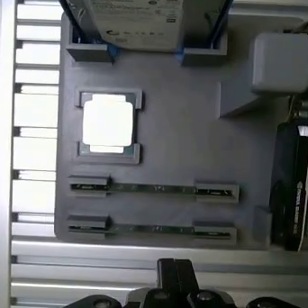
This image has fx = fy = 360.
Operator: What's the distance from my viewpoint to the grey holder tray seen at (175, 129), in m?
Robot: 0.315 m
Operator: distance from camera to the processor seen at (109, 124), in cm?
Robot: 30.2 cm
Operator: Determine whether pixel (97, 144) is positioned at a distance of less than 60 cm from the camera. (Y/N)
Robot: Y
